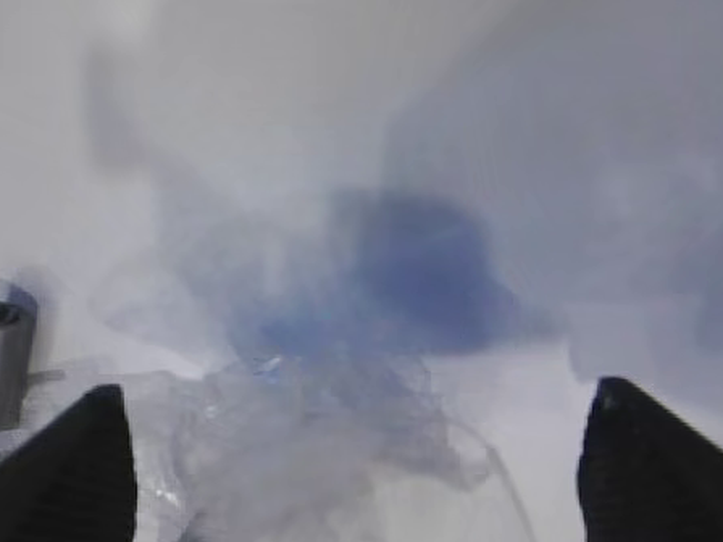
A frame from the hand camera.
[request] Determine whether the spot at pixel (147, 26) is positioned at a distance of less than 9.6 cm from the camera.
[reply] no
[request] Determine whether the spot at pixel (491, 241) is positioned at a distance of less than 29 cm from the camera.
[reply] yes
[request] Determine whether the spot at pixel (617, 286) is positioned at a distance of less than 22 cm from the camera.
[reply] yes
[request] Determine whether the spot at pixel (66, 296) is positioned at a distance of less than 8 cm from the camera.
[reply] no
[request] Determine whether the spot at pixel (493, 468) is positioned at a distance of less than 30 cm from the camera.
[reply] yes
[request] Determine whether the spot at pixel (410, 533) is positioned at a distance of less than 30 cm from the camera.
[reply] yes
